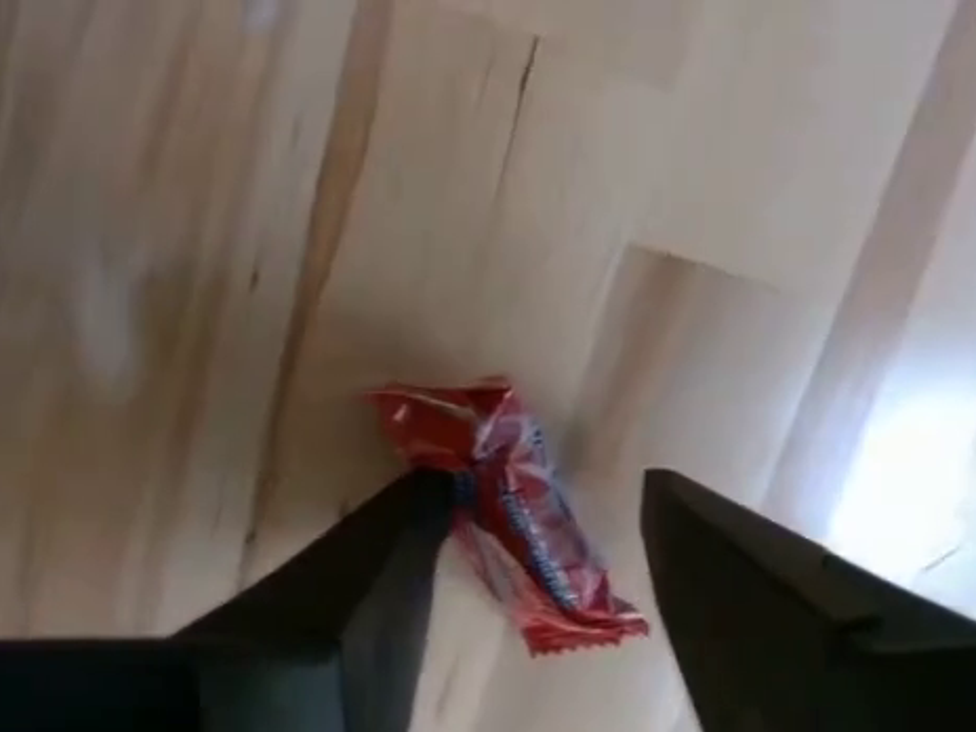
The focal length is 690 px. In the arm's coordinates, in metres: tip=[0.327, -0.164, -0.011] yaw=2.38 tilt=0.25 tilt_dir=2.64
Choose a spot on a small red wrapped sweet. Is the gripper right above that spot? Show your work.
Small red wrapped sweet: at (507, 535)
Where the gripper would land: (547, 497)
Offset right in the image ~ -0.007 m
Offset up in the image ~ -0.003 m
Image right, in the arm's axes = (cos(yaw), sin(yaw)) = (cos(2.38), sin(2.38)) = (-0.724, 0.690)
Image up, in the arm's axes = (-sin(yaw), cos(yaw)) = (-0.690, -0.724)
Move = offset right * image right + offset up * image up = -0.007 * (-0.724, 0.690) + (-0.003) * (-0.690, -0.724) = (0.007, -0.003) m
Target = tip + move = (0.327, -0.164) + (0.007, -0.003) = (0.334, -0.167) m
Distance to move = sqrt(0.007**2 + (-0.003)**2) = 0.008 m
Lined up (within 0.02 m)? 0.008 < 0.02, so yes
